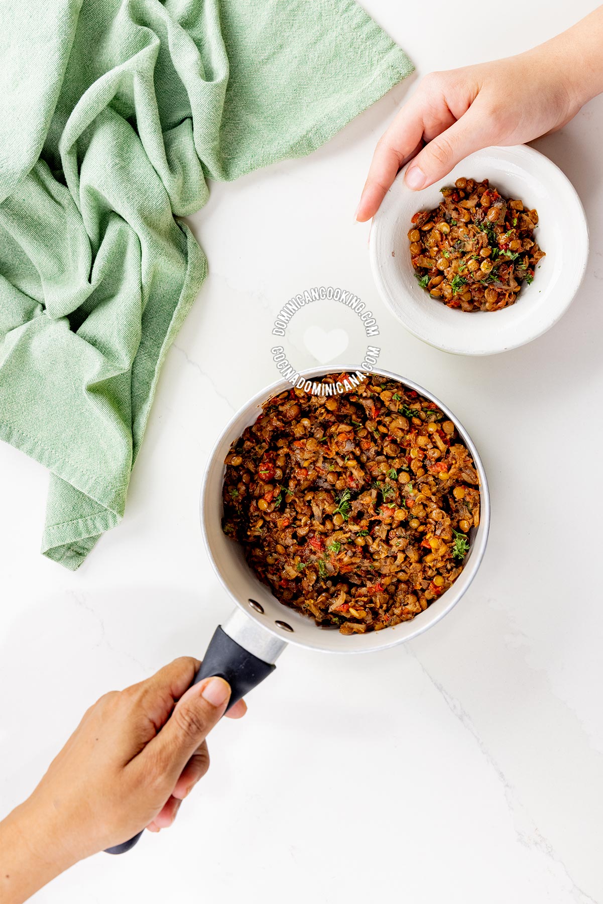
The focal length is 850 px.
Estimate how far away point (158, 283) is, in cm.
56.9
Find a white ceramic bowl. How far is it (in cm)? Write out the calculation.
Pixel: (530, 300)
Edge pixels: (388, 306), (581, 204)
Size in the image = √((581 - 388)² + (306 - 204)²) = 218 px
Physical size ≈ 13.3 cm
Distance = focal length × physical size / size in the image = 850 × 13.3 / 218 = 51.9 cm
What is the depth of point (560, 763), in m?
0.569
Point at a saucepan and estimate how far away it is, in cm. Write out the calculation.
Pixel: (276, 619)
Edge pixels: (109, 851), (449, 410)
Size in the image = √((449 - 109)² + (851 - 410)²) = 557 px
Physical size ≈ 32.2 cm
Distance = focal length × physical size / size in the image = 850 × 32.2 / 557 = 49.1 cm
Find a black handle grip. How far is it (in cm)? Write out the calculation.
Pixel: (231, 673)
Edge pixels: (119, 852), (242, 647)
Size in the image = √((242 - 119)² + (852 - 647)²) = 239 px
Physical size ≈ 13.3 cm
Distance = focal length × physical size / size in the image = 850 × 13.3 / 239 = 47.3 cm
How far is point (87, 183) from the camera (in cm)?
54.9
